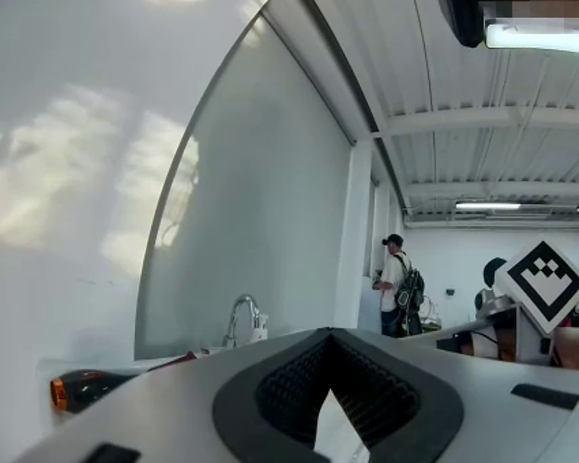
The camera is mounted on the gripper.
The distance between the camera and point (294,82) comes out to 1.3 metres.
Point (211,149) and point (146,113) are 0.4 metres apart.
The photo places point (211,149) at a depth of 0.8 metres.
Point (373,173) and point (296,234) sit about 2.2 metres from each other.
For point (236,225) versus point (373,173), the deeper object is point (373,173).
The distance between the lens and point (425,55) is 1.3 metres.
